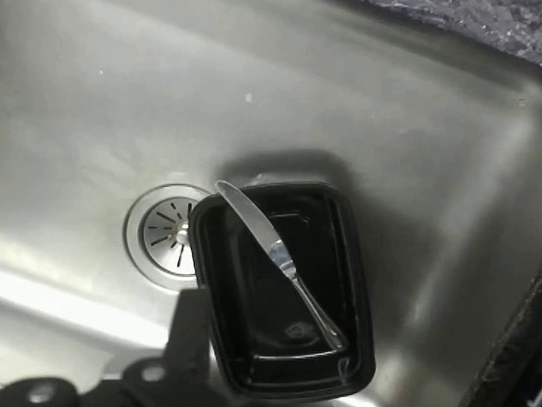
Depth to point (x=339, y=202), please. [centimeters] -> 56.0 cm.
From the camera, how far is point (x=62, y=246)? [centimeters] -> 62.7 cm.
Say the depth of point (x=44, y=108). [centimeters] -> 57.8 cm.
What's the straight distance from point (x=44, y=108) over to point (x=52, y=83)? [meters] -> 0.025 m.
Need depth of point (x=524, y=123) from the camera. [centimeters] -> 53.3 cm.
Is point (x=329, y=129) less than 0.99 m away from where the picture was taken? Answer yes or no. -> Yes.
